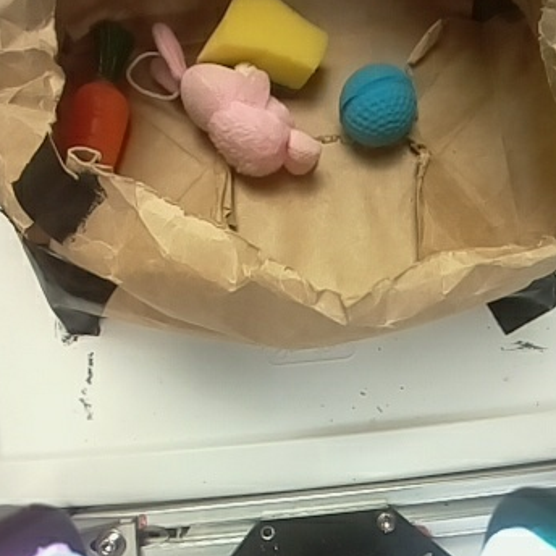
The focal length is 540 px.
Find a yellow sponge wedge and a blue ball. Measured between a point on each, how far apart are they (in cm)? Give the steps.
Yellow sponge wedge: at (264, 37), depth ≈ 25.9 cm
Blue ball: at (379, 104), depth ≈ 25.8 cm
Gap across the image ≈ 6.6 cm
Depth gap = 25.9 - 25.8 = 0.1 cm
Straight-line distance = √(gap across the image² + depth gap²) = √(6.6² + 0.1²) = 6.6 cm
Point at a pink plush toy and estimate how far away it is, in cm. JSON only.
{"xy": [248, 122], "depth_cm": 25.4}
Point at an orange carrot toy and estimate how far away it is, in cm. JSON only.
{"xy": [96, 117], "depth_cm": 27.3}
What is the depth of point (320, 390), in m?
0.283
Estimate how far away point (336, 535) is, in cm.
26.3
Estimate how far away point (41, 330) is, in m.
0.288
